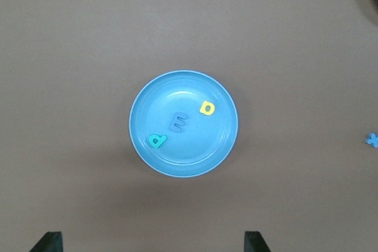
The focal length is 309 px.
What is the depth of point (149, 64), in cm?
56.7
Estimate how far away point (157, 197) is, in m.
0.604
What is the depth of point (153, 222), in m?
0.611
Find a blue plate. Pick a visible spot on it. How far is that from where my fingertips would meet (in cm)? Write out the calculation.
Where the fingertips would meet: pixel (154, 238), depth ≈ 16.4 cm
Blue plate: pixel (191, 157), depth ≈ 58.4 cm
Ahead = object depth - fingertip depth = 58.4 - 16.4 = 42.0 cm
Right of the fingertips ≈ 4.4 cm
Down from the fingertips ≈ 0.4 cm
Distance = sqrt(ahead^2 + right^2 + down^2) = sqrt(42.0^2 + 4.4^2 + 0.4^2) = 42.2 cm
